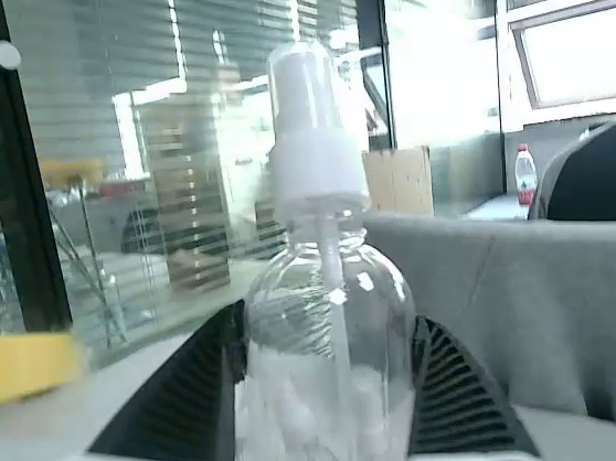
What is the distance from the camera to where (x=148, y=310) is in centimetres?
85.8

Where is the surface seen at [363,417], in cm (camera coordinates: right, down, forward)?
(1.3, 4.3, 11.5)

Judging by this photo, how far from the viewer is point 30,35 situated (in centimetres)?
70.4

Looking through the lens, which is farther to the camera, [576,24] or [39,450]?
[576,24]

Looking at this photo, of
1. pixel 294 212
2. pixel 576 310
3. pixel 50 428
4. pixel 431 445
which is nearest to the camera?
pixel 431 445

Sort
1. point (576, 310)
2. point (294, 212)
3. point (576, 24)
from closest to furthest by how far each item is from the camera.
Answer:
point (294, 212)
point (576, 310)
point (576, 24)

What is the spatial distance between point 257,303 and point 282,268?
11mm

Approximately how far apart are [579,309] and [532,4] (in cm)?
188.0

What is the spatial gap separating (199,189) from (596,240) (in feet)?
2.257

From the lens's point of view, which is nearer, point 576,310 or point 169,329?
point 576,310

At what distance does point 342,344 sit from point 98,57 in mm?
797

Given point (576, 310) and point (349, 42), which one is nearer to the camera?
point (576, 310)

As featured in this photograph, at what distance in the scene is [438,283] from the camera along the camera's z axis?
511 millimetres

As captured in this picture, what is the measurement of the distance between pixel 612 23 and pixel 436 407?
2.202 meters

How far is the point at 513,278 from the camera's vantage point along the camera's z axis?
1.486 feet

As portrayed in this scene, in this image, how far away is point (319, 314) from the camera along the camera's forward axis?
11.5cm

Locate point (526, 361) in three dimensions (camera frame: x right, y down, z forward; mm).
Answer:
(208, 125, 474)

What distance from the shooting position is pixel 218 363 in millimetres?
106

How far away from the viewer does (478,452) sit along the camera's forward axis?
3.19 inches

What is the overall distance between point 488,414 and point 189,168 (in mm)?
870

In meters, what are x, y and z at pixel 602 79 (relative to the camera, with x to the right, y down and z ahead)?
(1.114, -0.571, 1.893)

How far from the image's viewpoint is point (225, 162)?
966mm

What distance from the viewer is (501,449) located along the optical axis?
0.269ft
